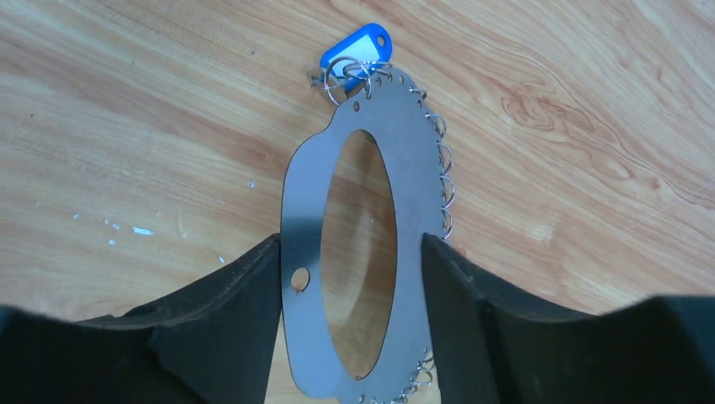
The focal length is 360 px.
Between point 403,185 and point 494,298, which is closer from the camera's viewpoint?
point 494,298

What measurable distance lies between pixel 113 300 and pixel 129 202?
46mm

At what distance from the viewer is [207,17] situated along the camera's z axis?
0.551ft

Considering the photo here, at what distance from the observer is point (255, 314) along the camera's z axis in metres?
0.100

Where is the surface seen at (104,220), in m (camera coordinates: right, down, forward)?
(-0.113, 0.010, 0.162)

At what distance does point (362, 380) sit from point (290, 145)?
0.125 meters

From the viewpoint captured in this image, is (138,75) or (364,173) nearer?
(138,75)

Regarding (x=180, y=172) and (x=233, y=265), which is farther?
(x=180, y=172)

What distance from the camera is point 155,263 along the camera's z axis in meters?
0.170

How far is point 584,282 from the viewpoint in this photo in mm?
263

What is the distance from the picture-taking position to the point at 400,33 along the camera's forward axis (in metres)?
0.199

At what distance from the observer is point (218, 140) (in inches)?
6.86

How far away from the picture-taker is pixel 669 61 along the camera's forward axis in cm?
27.1

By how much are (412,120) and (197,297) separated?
0.476 ft

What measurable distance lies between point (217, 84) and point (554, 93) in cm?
21.0

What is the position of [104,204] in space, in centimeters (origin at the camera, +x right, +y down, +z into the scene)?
(-11.2, 0.2, 16.1)

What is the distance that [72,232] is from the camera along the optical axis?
158 mm
